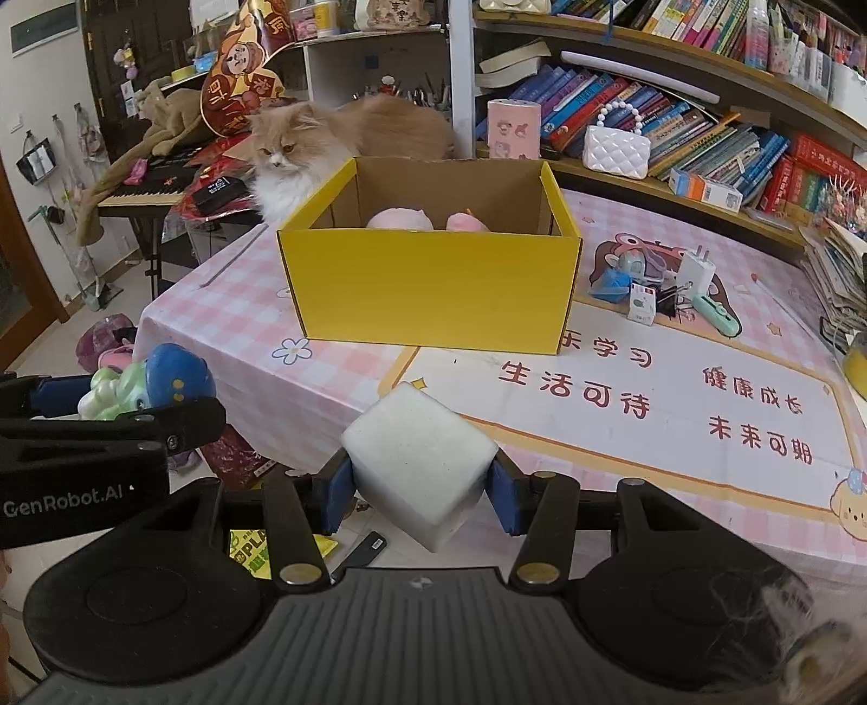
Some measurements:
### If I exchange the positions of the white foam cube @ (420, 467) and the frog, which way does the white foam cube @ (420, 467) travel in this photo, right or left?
left

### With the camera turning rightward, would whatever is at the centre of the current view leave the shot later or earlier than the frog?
later

